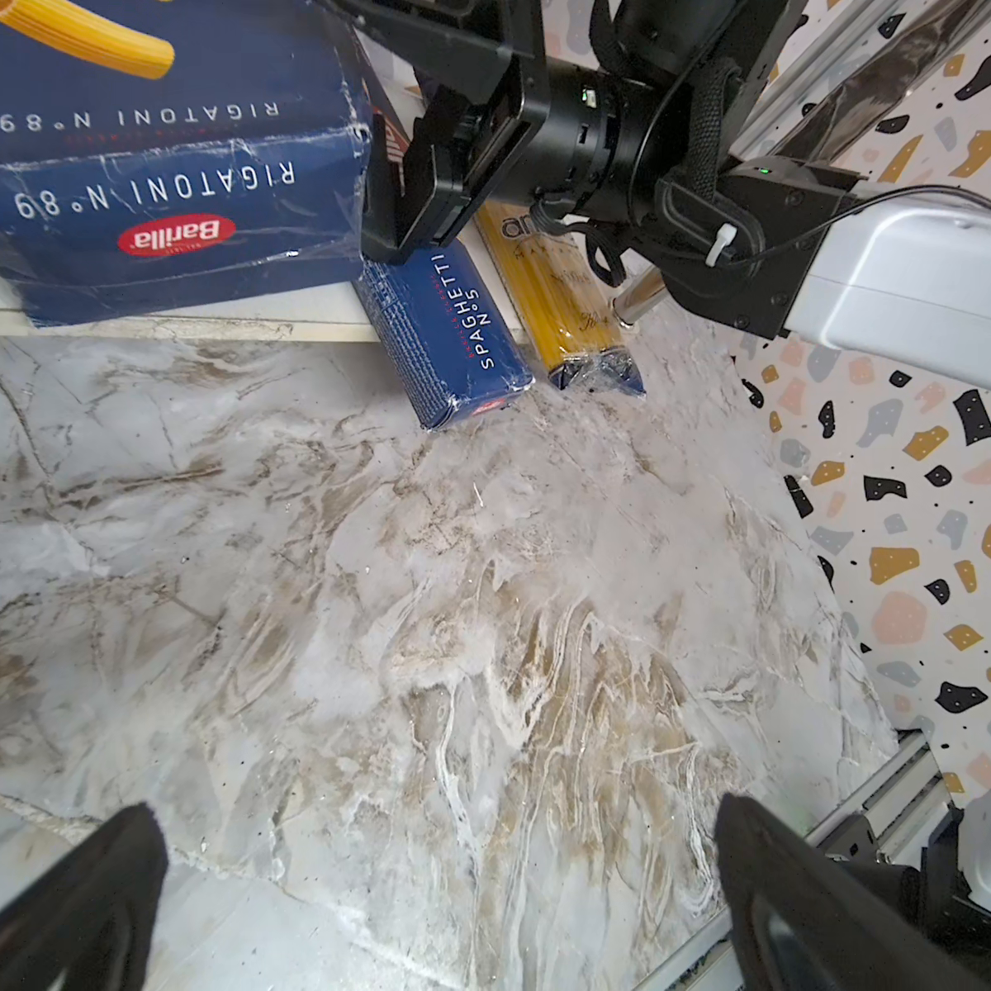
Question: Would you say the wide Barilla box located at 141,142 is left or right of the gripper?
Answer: left

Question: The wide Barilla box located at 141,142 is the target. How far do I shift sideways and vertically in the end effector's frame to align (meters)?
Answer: 0.092 meters left and 0.106 meters up

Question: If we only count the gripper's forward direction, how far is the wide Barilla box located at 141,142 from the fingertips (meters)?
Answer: ~0.136 meters

